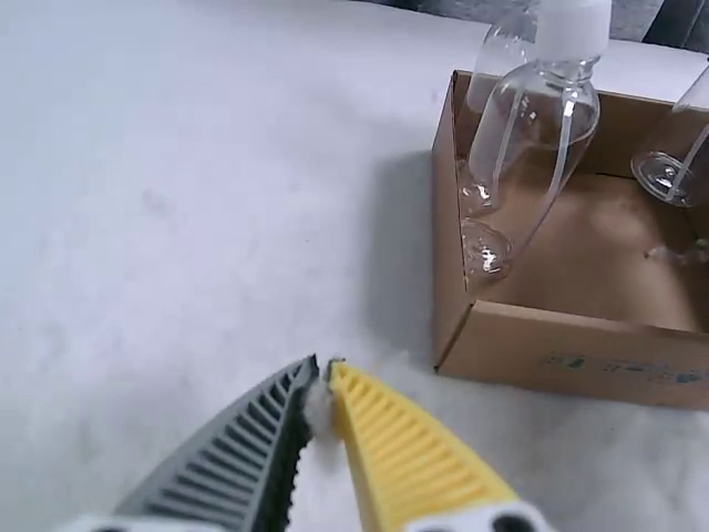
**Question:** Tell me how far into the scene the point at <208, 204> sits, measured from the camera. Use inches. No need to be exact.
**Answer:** 11 inches

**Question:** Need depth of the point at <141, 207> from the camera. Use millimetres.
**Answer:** 276 millimetres

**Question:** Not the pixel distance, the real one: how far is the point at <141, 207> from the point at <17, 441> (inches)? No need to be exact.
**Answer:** 5 inches

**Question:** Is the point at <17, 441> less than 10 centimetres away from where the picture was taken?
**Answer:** no

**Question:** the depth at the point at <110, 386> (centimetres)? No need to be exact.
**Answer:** 21 centimetres

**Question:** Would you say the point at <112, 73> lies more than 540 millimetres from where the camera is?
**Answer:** no

